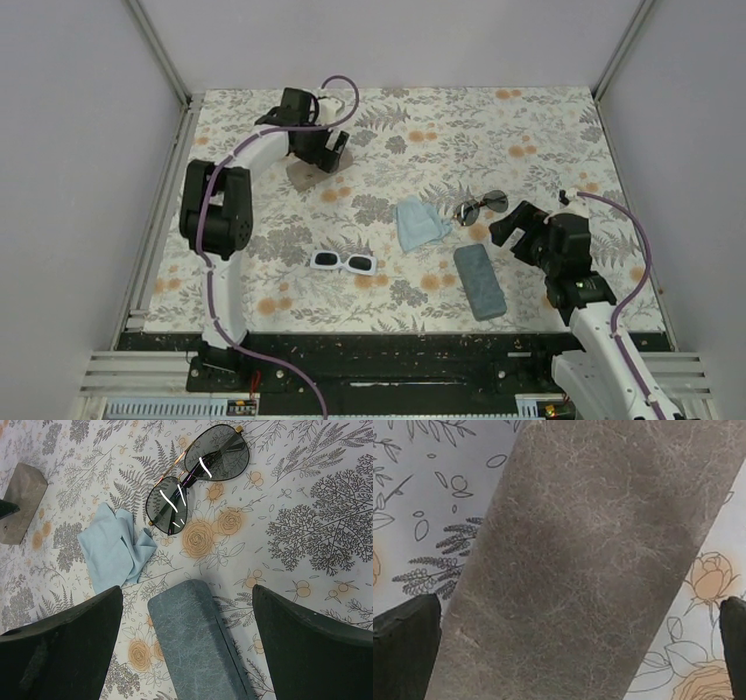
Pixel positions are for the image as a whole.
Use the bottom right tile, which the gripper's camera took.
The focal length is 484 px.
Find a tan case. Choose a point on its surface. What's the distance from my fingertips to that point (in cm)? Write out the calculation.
Where the fingertips would meet: at (577, 608), depth ~ 14.9 cm
Tan case: at (594, 578), depth ~ 15.2 cm
Ahead = object depth - fingertip depth = 15.2 - 14.9 = 0.3 cm
Right of the fingertips ~ 0.5 cm
Down from the fingertips ~ -0.9 cm
Distance = sqrt(ahead**2 + right**2 + down**2) = sqrt(0.3**2 + 0.5**2 + (-0.9)**2) = 1.1 cm
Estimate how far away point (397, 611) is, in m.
0.127
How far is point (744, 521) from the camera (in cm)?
18.3
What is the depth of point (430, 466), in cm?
18.0
